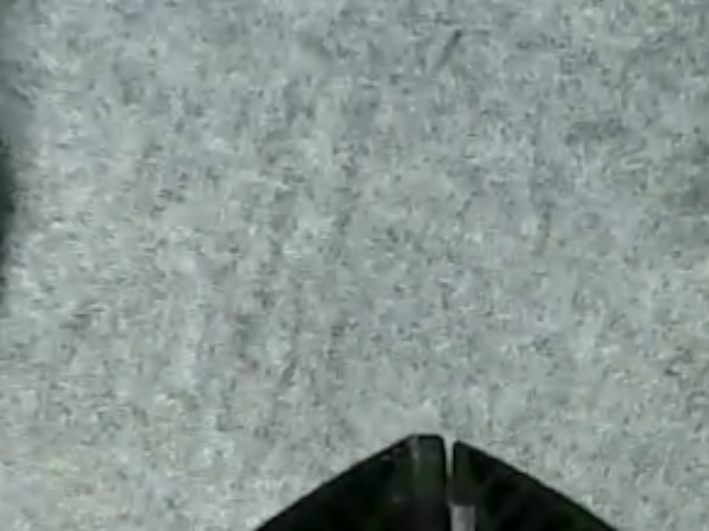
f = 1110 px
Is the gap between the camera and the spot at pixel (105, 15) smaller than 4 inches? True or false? False
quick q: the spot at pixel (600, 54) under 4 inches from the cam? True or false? False
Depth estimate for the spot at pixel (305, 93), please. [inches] Approx. 8.6 inches
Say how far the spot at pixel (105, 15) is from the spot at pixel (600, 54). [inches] Approx. 3.7 inches
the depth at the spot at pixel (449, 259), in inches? Approx. 8.8 inches
